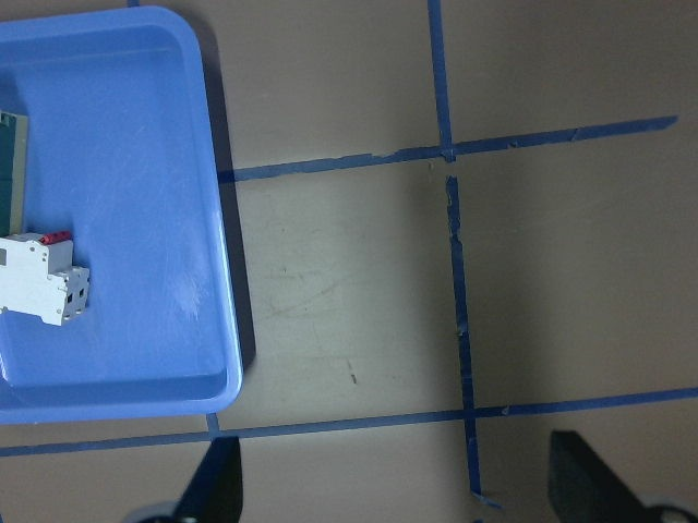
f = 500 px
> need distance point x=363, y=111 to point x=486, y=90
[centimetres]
10.2 cm
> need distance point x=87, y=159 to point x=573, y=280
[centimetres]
43.1 cm
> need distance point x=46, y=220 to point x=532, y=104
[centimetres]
42.7 cm
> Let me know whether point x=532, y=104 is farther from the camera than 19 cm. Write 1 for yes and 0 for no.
1
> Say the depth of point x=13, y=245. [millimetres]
409 mm
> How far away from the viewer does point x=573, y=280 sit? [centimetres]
43.8 cm
